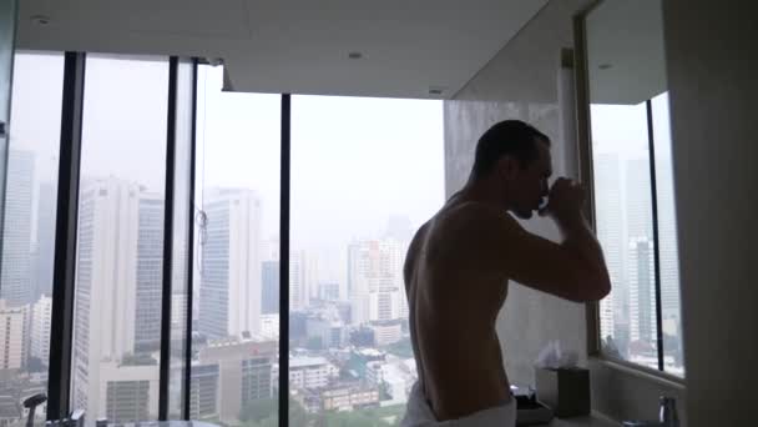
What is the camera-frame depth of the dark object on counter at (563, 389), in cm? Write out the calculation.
Edge pixels: (535, 391), (590, 391)
Physical size across the view ≈ 16.1 cm
Apparent size = 590 − 535 = 55 px
Focal length ≈ 550 px
Depth = focal length × physical size ÷ apparent size = 550 × 16.1 ÷ 55 = 161.0 cm
